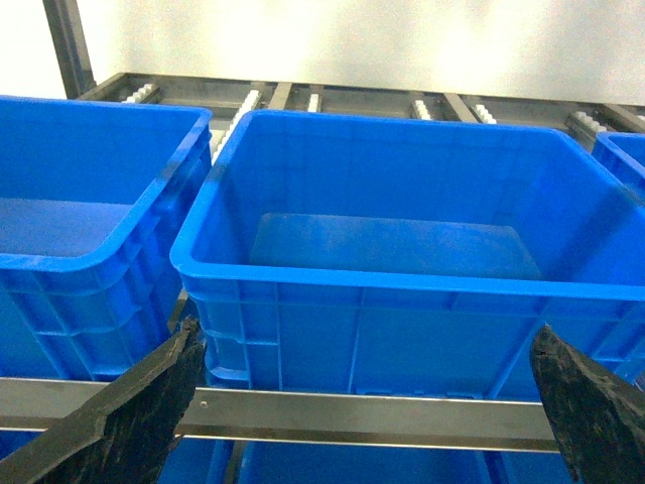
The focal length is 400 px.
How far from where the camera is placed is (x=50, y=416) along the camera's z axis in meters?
0.40

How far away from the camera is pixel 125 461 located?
0.230 ft

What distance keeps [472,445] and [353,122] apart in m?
0.40

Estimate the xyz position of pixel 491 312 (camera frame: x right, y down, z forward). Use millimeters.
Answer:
(121, 43, 304)

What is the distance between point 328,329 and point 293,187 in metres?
0.31

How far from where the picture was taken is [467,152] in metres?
0.55

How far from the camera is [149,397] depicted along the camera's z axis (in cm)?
7.6

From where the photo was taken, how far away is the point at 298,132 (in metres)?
0.54

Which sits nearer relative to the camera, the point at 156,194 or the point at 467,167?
the point at 156,194

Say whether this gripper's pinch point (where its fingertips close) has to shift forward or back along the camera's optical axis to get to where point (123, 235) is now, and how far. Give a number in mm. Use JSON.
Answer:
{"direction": "forward", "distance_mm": 212}

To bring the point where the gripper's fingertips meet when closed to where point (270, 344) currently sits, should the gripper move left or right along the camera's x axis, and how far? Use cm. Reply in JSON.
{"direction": "left", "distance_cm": 5.7}

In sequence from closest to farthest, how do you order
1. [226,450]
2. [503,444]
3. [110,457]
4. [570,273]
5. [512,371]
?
[110,457] → [512,371] → [503,444] → [570,273] → [226,450]

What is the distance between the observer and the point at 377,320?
31.2 cm

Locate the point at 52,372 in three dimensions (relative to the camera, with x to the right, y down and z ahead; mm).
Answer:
(-250, 107, 369)

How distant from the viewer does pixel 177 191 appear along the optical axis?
39.9cm

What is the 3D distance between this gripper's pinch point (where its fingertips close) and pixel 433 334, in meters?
0.24

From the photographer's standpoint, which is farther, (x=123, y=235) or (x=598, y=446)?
(x=123, y=235)

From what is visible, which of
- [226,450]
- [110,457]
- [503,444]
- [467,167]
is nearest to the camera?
[110,457]

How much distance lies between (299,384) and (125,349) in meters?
0.16

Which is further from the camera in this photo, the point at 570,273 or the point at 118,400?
the point at 570,273

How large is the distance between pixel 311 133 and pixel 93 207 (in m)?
0.35

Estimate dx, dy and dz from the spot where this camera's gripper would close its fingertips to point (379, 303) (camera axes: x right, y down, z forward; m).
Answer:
(0.028, 0.013, 0.197)

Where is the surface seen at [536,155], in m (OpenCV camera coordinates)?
(0.283, -0.135, 0.552)

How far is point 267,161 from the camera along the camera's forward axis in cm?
56.3

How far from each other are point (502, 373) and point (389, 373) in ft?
0.33

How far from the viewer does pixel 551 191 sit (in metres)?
0.53

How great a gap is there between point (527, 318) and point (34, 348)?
40.5 cm
